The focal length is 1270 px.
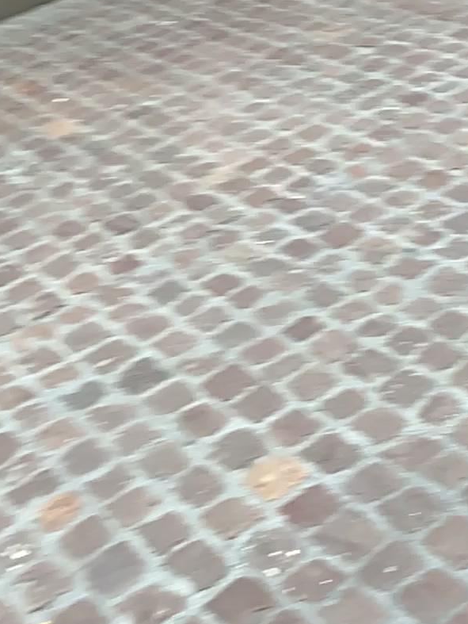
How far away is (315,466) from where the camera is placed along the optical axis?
2.36 metres

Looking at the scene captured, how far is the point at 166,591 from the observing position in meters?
2.16

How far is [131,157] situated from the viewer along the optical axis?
12.3 ft

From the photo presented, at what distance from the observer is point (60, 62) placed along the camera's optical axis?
4599 mm

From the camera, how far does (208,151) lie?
3674mm

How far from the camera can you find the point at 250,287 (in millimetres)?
2957

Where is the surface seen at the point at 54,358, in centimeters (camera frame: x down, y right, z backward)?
(10, -40, -288)

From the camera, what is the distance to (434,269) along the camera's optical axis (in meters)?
2.84

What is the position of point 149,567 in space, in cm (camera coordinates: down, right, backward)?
(43, -14, -222)

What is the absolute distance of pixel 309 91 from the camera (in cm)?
390

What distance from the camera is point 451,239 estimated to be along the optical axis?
2938mm
